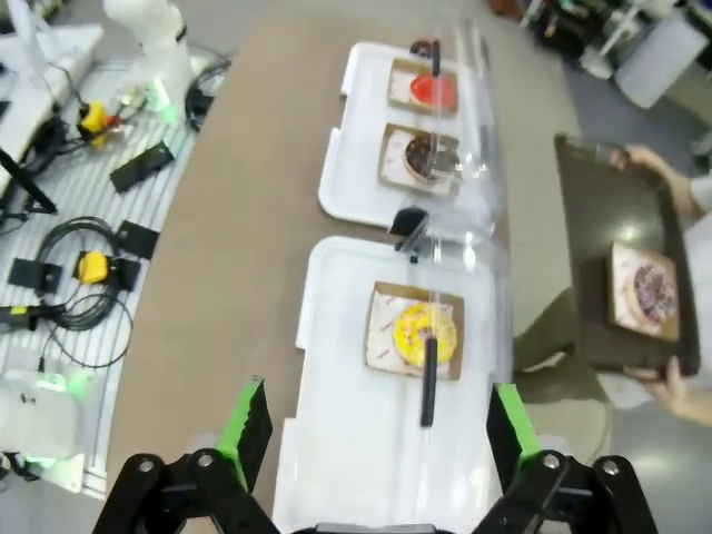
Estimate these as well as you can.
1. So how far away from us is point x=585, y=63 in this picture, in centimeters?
about 236.6 centimeters
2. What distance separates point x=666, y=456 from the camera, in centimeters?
about 150.0 centimeters
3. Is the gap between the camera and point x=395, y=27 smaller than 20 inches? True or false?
false
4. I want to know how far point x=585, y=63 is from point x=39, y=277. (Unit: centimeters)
about 330.9 centimeters
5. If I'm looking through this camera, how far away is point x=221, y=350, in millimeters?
about 556 millimeters
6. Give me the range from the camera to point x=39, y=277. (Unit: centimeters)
about 65.0 centimeters
